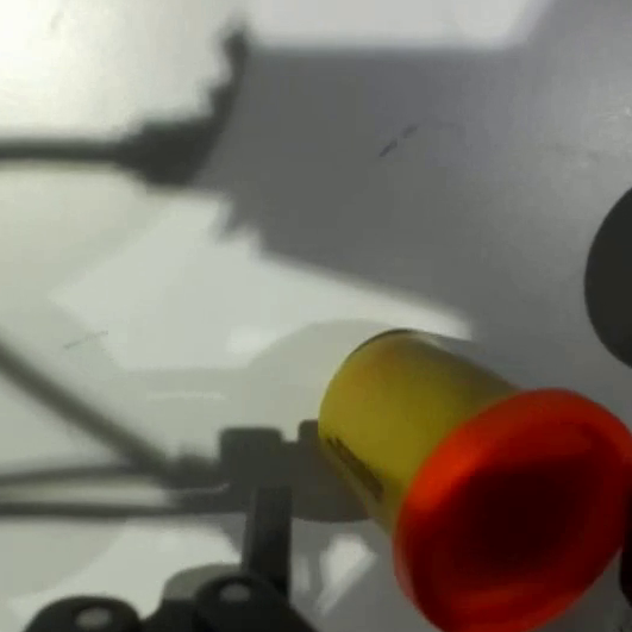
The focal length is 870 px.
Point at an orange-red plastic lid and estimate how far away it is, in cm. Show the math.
Pixel: (529, 479)
Endpoints: (420, 609), (613, 416)
Span in the image = √((613 − 420)² + (609 − 416)²) = 273 px
Actual span ≈ 4.8 cm
Depth = focal length × actual span / span in the image = 870 × 4.8 / 273 = 15.3 cm
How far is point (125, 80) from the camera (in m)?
0.183
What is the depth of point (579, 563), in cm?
16.3
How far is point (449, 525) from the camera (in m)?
0.154
